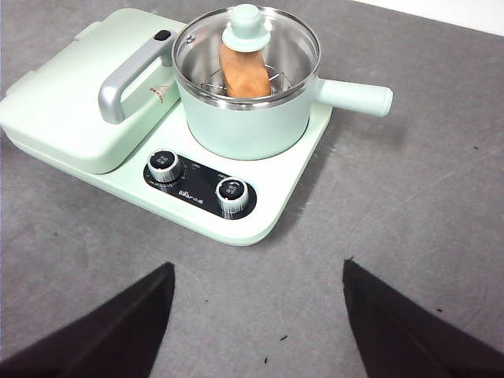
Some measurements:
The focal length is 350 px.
Q1. From the tips of the fingers, how far forward along the approach axis is the orange-brown potato located at (245, 72)?
A1. 28.9 centimetres

Q2. Shift the hand to face the orange-brown potato located at (245, 72): how much over and up or down?
A2. left: 1.4 centimetres and up: 5.0 centimetres

Q3. Is the steamer located at (245, 127) positioned to the left or right of the gripper in this frame?
A3. left

